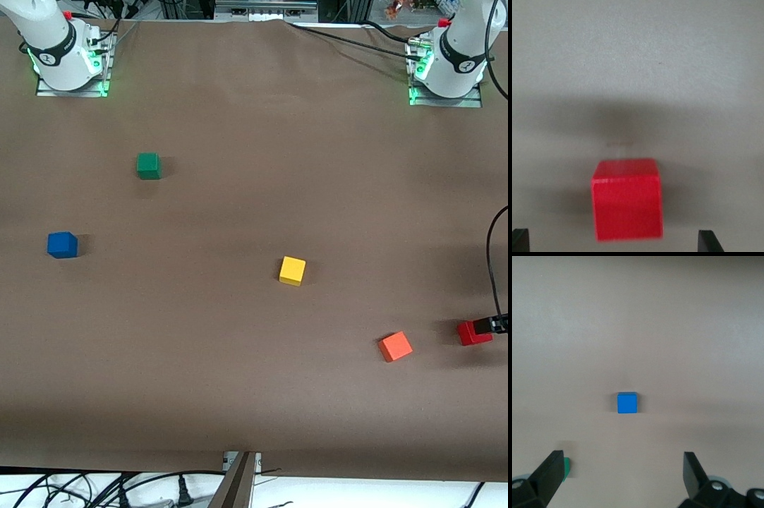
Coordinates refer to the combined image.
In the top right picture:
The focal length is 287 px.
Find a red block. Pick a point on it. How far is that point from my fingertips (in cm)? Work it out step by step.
Where the fingertips would meet: at (614, 236), depth ≈ 16.4 cm
Red block: at (627, 199), depth ≈ 21.1 cm
Forward = object depth − fingertip depth = 21.1 − 16.4 = 4.7 cm
Right of the fingertips ≈ 0.6 cm
Down from the fingertips ≈ -0.9 cm
Straight-line distance = √(forward² + right² + down²) = √(4.7² + 0.6² + (-0.9)²) = 4.8 cm
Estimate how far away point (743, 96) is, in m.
0.250
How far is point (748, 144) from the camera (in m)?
0.256
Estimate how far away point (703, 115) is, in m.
0.252
